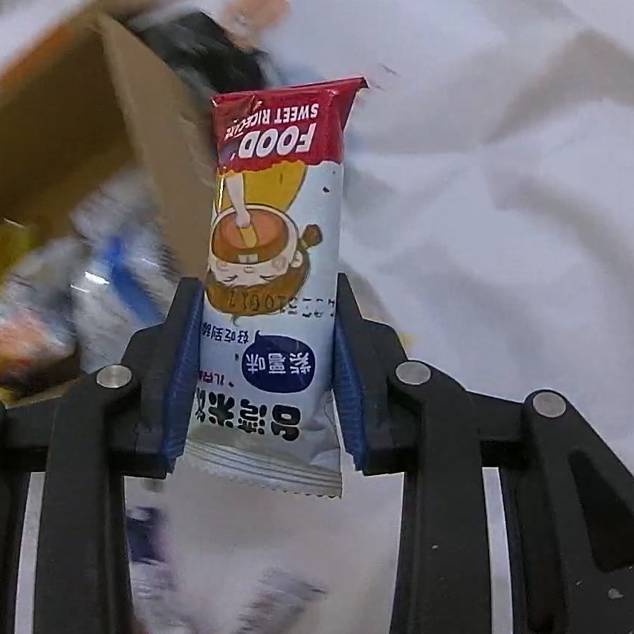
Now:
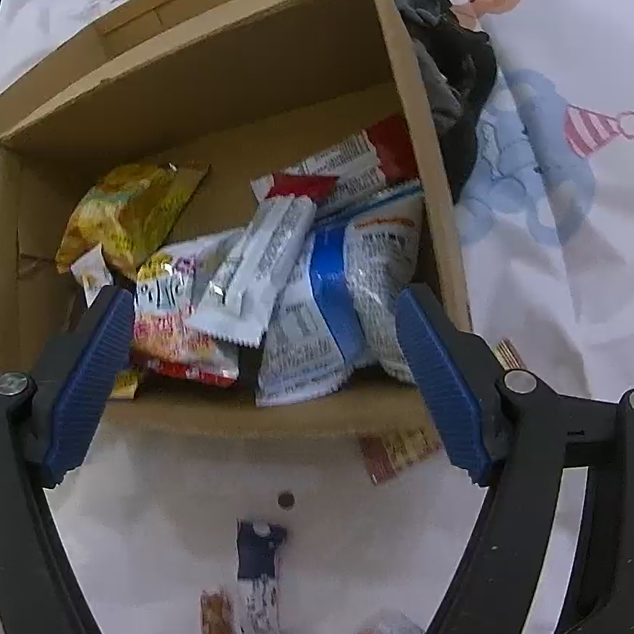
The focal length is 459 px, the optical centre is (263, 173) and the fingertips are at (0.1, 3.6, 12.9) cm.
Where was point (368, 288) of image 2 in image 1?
[151, 266]
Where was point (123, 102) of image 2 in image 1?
out of view
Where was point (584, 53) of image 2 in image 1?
[341, 35]
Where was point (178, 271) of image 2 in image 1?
[17, 286]
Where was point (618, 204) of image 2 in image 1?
[383, 146]
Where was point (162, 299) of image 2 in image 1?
[8, 312]
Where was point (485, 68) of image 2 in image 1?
[254, 74]
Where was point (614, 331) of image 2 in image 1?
[399, 250]
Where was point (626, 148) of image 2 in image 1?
[383, 98]
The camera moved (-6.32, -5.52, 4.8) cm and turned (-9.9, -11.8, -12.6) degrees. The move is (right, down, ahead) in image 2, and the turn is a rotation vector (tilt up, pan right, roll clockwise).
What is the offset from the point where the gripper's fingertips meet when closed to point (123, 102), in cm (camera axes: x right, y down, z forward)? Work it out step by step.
Same point in image 1: out of view, so can't triangulate
Depth by eye ≈ 26.9 cm
Right of the camera ≈ -8.6 cm
Down from the camera ≈ -4.3 cm
Offset = (right, down, depth) - fingertips = (-8.6, -4.3, 26.9) - (0.1, 3.6, 12.9) = (-8.7, -7.9, 14.0) cm
Would closing now pinch that exact spot? no
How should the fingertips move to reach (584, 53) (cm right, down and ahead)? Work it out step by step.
Same point in image 1: (341, 35)
Lens distortion: too large to triangulate
Depth by eye ≈ 23.8 cm
Right of the camera ≈ 21.0 cm
Down from the camera ≈ -7.9 cm
Offset = (right, down, depth) - fingertips = (21.0, -7.9, 23.8) - (0.1, 3.6, 12.9) = (20.9, -11.5, 10.9) cm
Would closing now pinch that exact spot? no
